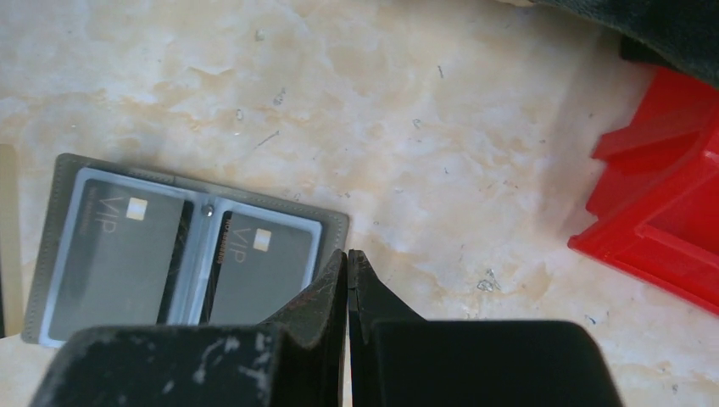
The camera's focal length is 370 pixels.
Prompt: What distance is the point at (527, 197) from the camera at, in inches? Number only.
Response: 7.8

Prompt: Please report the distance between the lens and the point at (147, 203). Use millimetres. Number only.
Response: 193

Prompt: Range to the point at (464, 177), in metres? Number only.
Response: 0.201

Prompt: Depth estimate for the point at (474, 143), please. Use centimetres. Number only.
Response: 20.1

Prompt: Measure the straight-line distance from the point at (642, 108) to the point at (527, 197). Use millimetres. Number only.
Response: 73

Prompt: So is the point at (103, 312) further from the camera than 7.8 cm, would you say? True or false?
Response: True.

